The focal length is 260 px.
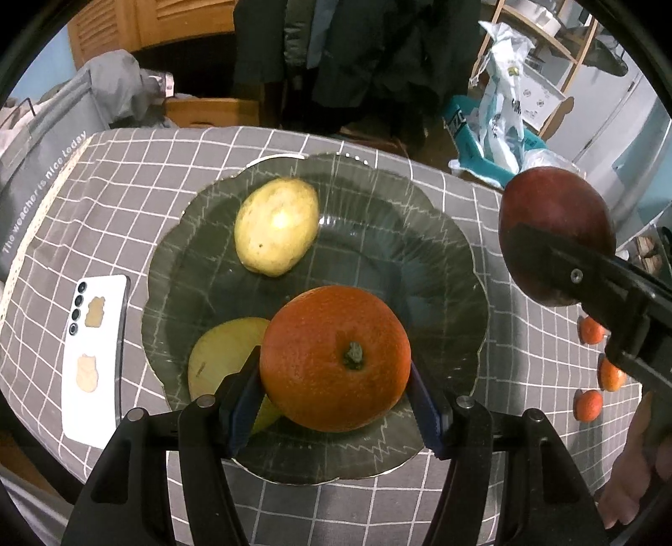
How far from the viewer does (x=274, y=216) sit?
6.55 inches

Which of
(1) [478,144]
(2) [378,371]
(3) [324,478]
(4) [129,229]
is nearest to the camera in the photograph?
(2) [378,371]

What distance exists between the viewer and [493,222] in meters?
0.245

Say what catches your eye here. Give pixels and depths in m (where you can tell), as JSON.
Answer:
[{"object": "dark green glass plate", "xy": [420, 235]}, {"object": "white phone", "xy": [95, 357]}, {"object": "apple", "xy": [553, 199]}, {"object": "yellow lemon", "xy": [275, 227], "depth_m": 0.167}]

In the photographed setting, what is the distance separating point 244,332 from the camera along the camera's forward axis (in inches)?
5.47

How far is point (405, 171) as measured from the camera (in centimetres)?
25.4

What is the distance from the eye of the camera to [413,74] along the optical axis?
37.9 cm

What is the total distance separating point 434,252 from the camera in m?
0.199

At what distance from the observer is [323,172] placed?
0.675 ft

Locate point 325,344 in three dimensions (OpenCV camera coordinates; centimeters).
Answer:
(-0.3, 1.9, 8.1)

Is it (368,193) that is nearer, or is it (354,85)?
(368,193)

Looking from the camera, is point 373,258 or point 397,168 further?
point 397,168

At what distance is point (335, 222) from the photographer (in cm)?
22.8

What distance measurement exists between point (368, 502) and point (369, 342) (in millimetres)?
153

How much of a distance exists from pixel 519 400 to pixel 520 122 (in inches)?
19.54

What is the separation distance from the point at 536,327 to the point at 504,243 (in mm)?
206

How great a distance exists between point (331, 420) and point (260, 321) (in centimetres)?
8.7

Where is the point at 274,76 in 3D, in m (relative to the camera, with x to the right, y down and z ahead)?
(-0.117, -0.405, 0.373)
